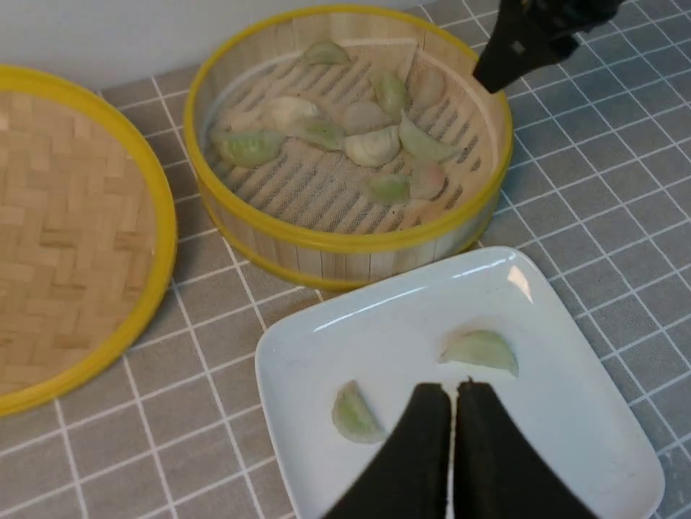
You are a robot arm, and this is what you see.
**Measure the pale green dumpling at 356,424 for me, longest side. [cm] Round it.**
Around 4 centimeters long.

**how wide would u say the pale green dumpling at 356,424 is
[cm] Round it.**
Around 3 centimeters across.

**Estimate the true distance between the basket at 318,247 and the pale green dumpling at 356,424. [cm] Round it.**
About 12 centimeters, straight-line.

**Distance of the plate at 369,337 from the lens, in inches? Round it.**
Somewhere near 19 inches.

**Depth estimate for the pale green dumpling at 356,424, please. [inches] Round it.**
About 17 inches.

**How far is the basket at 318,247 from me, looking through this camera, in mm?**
The basket at 318,247 sits about 457 millimeters away.

